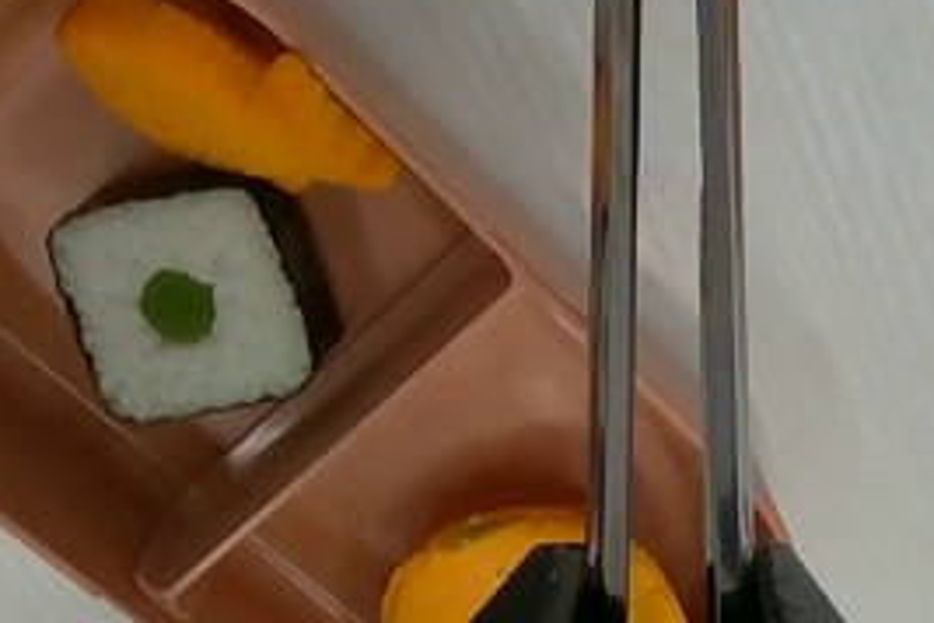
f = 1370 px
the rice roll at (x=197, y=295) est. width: 4 centimeters.
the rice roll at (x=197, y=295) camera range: 25 centimeters.
